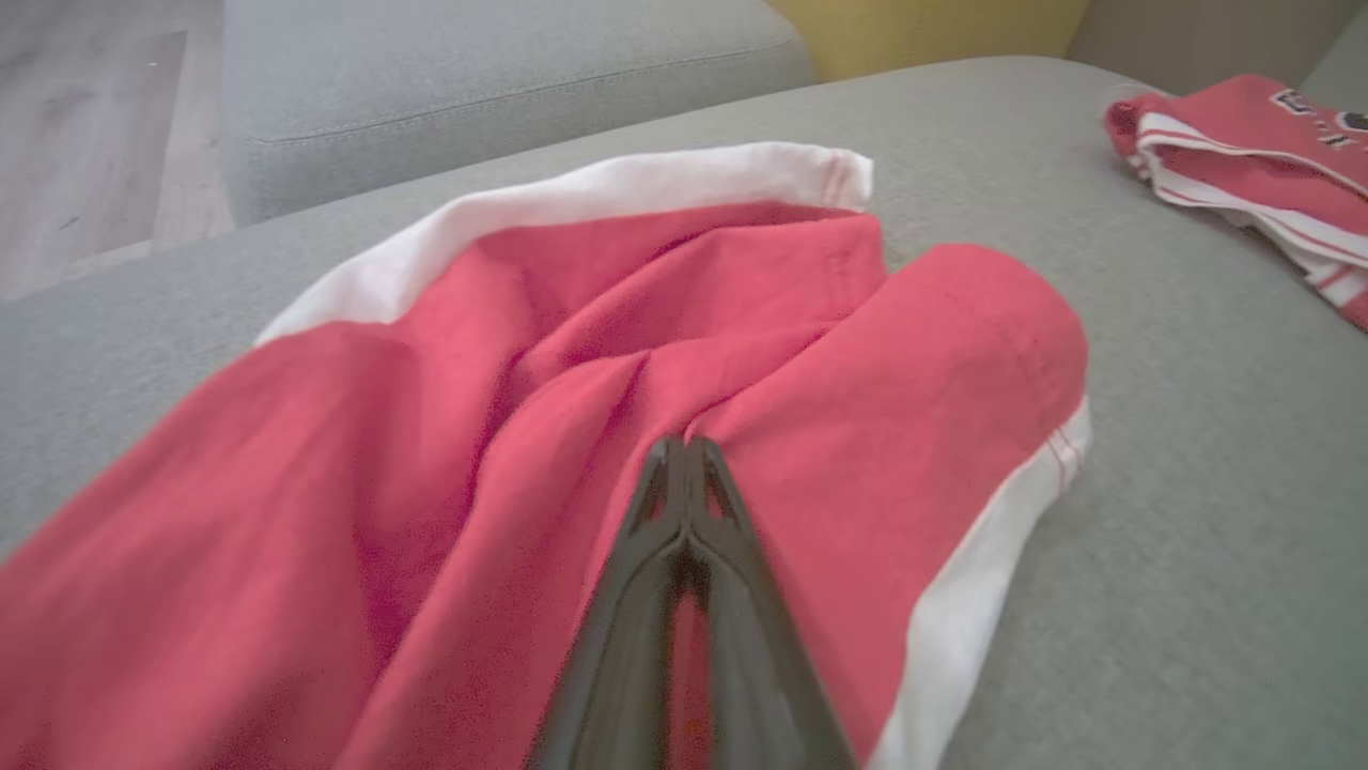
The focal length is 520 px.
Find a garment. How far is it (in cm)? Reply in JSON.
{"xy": [296, 597], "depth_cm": 7.9}
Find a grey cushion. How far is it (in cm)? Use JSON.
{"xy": [1180, 656], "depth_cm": 12.3}
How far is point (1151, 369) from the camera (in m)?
0.18
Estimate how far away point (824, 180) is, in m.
0.18
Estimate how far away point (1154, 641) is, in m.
0.12
